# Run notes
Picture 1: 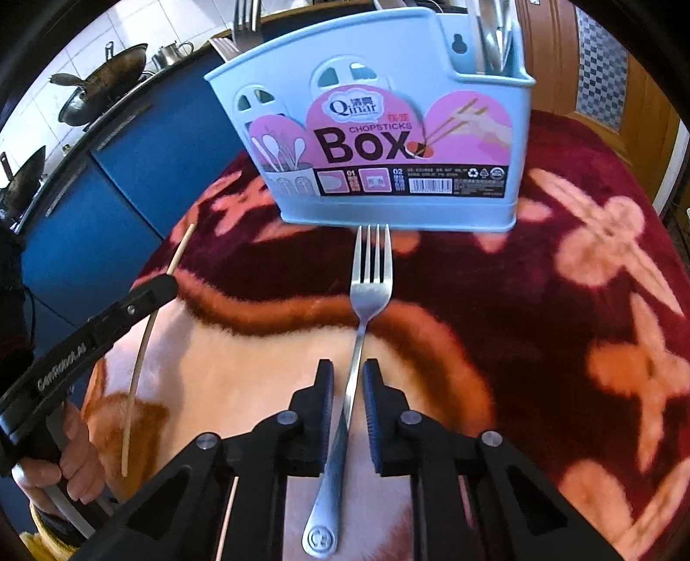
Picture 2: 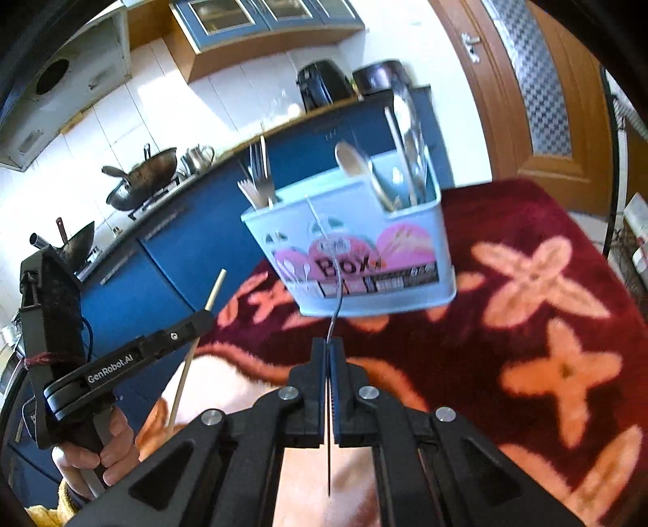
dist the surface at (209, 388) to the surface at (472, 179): 1710 millimetres
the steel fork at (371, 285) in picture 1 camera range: 147 millimetres
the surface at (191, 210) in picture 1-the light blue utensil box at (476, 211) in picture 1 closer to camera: The light blue utensil box at (476, 211) in picture 1
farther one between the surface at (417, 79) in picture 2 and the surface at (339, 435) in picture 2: The surface at (417, 79) in picture 2
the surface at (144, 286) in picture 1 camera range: 131 millimetres
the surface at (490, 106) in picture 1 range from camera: 96 millimetres
